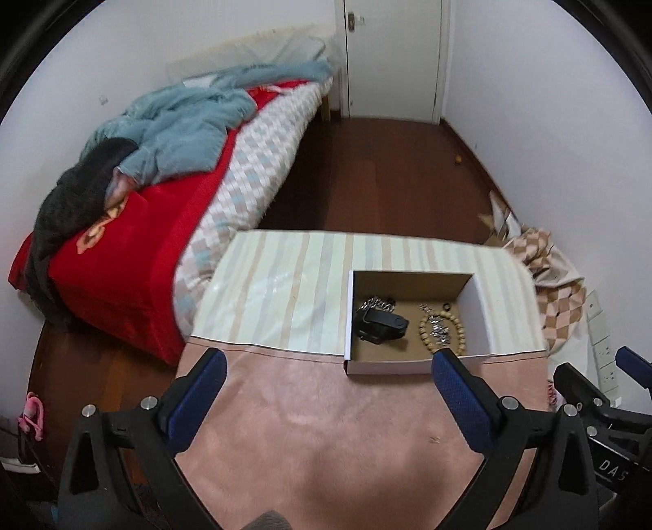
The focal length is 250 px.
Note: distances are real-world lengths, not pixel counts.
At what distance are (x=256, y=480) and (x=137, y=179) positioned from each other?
2.542 feet

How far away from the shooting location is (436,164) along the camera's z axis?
1.41m

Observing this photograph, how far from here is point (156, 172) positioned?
54.4 centimetres

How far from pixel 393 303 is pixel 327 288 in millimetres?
102

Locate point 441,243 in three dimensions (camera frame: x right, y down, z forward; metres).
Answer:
(0.210, -0.062, 0.427)

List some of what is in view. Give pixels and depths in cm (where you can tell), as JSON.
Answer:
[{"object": "black watch", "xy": [381, 326], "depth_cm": 29.7}, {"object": "striped cloth", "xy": [285, 285], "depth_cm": 39.1}, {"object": "pink cloth", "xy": [317, 427], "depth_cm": 26.8}, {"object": "bed", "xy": [134, 265], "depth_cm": 36.7}, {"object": "wooden bead bracelet", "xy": [424, 332]}, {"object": "open white cardboard box", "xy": [482, 310], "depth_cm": 27.2}]

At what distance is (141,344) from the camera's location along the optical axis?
48.1cm

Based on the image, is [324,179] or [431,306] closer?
[431,306]

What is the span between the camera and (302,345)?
333 millimetres

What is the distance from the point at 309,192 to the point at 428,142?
1.12 meters

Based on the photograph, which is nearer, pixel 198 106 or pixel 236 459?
pixel 236 459

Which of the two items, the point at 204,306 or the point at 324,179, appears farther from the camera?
the point at 324,179

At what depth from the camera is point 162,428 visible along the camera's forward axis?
5.6cm

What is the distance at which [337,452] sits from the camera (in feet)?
0.81

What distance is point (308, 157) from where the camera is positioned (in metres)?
1.47

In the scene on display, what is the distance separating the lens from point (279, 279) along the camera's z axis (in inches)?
15.70

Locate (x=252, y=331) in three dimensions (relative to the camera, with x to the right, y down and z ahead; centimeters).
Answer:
(-11.1, 8.1, 34.8)

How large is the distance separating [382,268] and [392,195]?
93.7 cm
